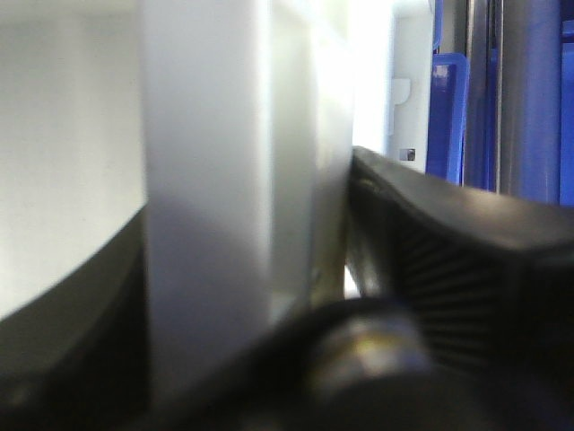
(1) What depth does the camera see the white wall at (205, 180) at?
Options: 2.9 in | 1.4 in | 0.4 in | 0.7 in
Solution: 2.9 in
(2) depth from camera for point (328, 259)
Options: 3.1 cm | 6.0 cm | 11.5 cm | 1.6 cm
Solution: 11.5 cm
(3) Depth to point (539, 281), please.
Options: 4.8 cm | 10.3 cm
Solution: 4.8 cm
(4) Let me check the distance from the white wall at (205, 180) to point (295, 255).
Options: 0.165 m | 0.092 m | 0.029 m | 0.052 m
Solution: 0.029 m
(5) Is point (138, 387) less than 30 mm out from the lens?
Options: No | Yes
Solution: No
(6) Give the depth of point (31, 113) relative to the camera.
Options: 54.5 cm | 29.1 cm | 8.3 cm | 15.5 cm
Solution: 29.1 cm
